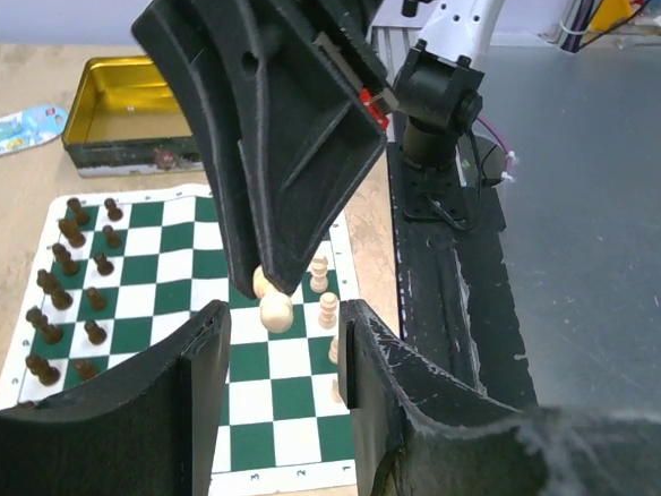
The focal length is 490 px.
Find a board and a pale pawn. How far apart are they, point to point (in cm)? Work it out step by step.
Board: at (283, 441), depth ~ 40.4 cm
Pale pawn: at (277, 304), depth ~ 16.5 cm
Offset across the image ~ 15.1 cm
Depth offset = 40.4 - 16.5 = 23.9 cm
Distance = sqrt(offset across the image**2 + depth offset**2) = sqrt(15.1**2 + 23.9**2) = 28.3 cm
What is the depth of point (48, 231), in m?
0.53
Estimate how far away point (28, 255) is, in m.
0.52
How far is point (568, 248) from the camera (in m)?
0.52
